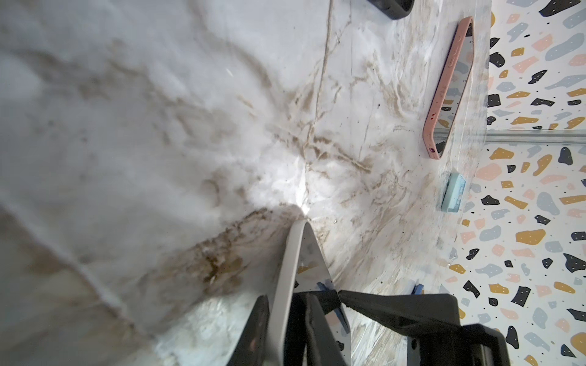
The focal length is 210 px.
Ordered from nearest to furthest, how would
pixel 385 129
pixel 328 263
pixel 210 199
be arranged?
pixel 210 199 → pixel 328 263 → pixel 385 129

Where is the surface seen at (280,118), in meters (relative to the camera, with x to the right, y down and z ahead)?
(-0.004, -0.033, 0.100)

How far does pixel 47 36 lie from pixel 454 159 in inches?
20.16

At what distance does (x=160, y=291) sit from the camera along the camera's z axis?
0.08 m

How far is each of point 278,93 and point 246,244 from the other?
2.72 inches

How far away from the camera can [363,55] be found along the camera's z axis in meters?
0.14

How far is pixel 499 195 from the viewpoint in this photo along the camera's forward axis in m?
0.65

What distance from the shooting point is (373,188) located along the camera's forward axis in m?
0.18

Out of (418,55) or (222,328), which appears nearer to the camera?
(222,328)

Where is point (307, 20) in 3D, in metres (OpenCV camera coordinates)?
(0.009, -0.077, 0.099)

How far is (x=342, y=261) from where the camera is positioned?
0.563ft

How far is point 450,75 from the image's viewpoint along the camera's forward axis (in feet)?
0.77

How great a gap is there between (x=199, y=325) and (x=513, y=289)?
0.86 metres

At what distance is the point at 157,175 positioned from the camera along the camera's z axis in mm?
70

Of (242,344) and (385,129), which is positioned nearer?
(242,344)

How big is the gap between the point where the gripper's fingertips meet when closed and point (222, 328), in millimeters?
35

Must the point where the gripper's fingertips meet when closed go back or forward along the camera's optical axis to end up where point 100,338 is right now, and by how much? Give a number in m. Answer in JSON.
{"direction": "back", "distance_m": 0.025}

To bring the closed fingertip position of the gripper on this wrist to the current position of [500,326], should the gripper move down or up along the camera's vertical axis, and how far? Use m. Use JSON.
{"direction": "down", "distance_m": 0.306}

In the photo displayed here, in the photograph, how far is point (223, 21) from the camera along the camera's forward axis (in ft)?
0.24

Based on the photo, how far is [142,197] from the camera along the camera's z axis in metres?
0.07

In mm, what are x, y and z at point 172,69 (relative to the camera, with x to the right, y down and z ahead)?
(-38, -37, 67)

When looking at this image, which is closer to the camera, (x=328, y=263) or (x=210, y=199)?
(x=210, y=199)

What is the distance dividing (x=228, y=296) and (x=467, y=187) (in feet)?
2.43

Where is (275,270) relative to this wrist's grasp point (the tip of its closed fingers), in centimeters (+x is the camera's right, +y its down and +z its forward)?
(-0.7, -0.9, 2.5)

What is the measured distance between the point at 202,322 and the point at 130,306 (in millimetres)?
32

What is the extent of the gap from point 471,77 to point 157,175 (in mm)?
486

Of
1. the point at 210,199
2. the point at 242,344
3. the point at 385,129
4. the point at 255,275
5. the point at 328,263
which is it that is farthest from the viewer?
the point at 385,129
